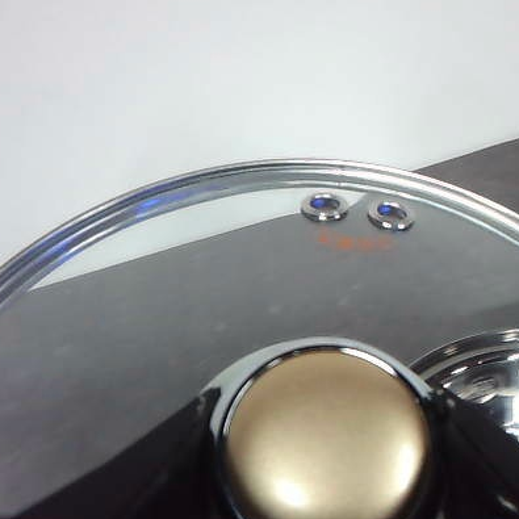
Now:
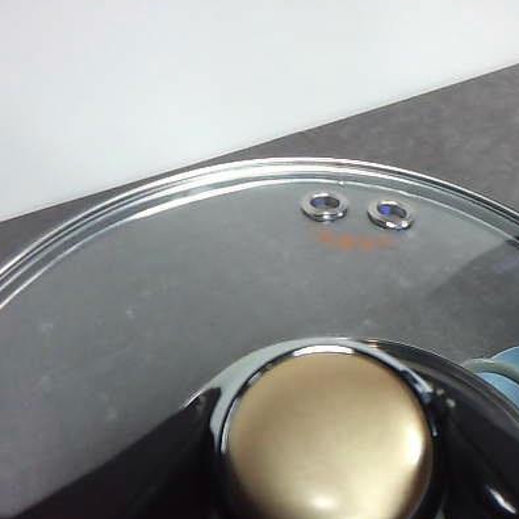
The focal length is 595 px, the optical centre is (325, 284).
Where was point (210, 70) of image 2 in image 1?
[427, 88]
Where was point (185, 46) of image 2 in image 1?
[406, 68]
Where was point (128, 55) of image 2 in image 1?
[355, 79]
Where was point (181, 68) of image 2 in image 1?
[401, 88]
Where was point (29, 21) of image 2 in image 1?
[280, 54]
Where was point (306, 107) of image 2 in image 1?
[517, 119]
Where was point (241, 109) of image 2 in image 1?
[452, 124]
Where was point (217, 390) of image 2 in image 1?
on the gripper
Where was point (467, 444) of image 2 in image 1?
on the gripper
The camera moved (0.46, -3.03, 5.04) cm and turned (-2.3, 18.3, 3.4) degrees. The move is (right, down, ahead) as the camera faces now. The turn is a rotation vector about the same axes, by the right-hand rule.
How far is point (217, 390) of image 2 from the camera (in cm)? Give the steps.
Match in image 1: it moves with the camera, so can't triangulate
Depth by eye ≈ 12.7 cm
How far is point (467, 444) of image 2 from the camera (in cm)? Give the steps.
Match in image 1: it moves with the camera, so can't triangulate
Depth by eye ≈ 10.1 cm
